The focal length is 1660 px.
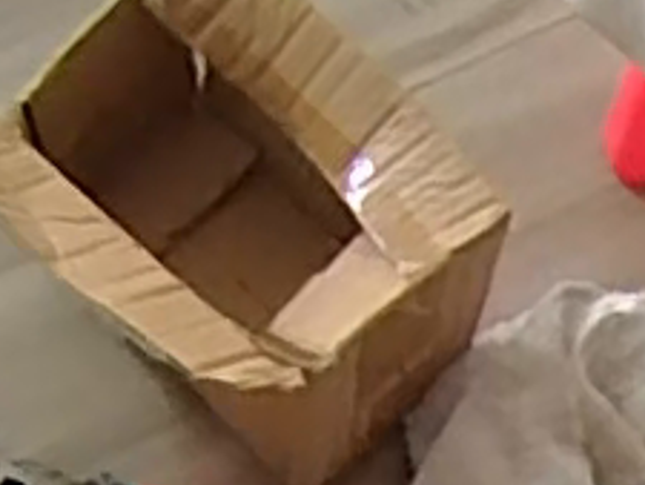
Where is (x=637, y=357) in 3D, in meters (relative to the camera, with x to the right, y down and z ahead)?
(0.127, 0.046, 0.677)

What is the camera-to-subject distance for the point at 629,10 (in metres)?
0.40

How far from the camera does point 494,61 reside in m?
0.80

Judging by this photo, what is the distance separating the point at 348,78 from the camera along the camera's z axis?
635mm

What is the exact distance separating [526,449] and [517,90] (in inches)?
8.26

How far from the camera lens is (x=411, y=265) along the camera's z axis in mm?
608

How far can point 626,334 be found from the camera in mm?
678

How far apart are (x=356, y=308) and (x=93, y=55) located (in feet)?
0.53

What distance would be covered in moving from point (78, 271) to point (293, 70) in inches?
5.56

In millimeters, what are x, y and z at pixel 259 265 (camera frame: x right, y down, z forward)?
(-27, 10, 701)

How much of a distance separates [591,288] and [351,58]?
6.07 inches

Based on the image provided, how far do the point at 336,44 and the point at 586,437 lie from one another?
0.606 ft

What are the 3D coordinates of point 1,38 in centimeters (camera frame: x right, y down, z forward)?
(-15.2, -9.6, 77.7)

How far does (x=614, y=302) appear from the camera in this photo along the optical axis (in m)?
0.68

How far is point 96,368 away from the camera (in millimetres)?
691

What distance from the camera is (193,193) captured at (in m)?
0.73

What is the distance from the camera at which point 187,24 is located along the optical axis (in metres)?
0.67
